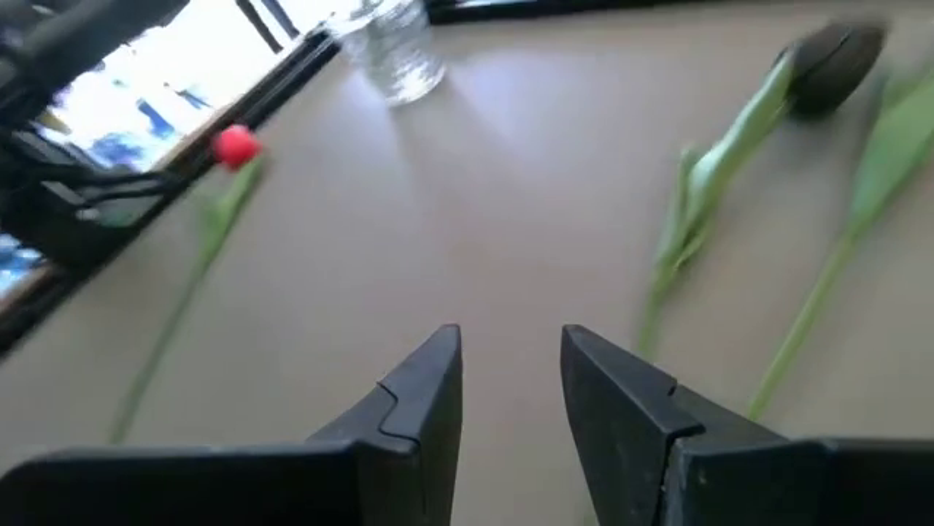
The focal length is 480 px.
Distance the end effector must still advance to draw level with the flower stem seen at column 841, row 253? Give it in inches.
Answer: 2.7 inches.
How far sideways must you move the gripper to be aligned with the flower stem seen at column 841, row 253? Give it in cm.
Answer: Right: 12.4 centimetres.
